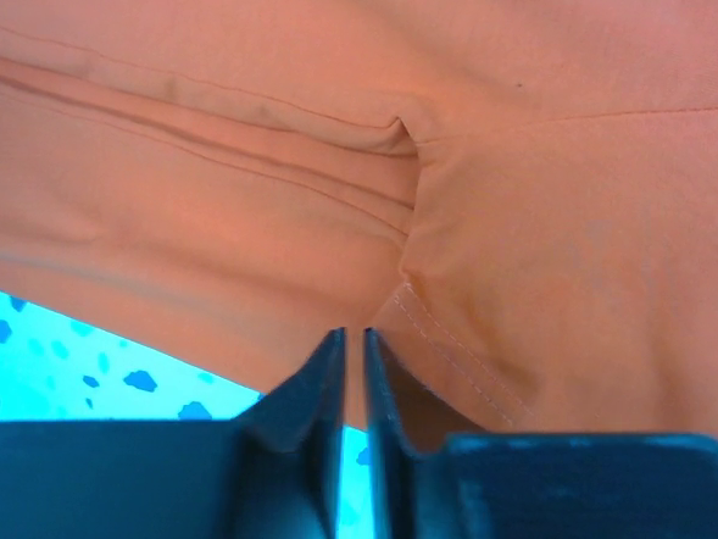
| the surface at (569,440) observed depth | 0.033 metres. |
| the surface at (330,333) depth (from camera) | 0.152 metres. |
| the surface at (231,303) depth value | 0.189 metres. |
| farther from lens, the surface at (196,129) or the surface at (437,182) | The surface at (196,129). |
| distance camera to the surface at (443,46) | 0.147 metres. |
| camera depth of the surface at (696,34) | 0.124 metres. |
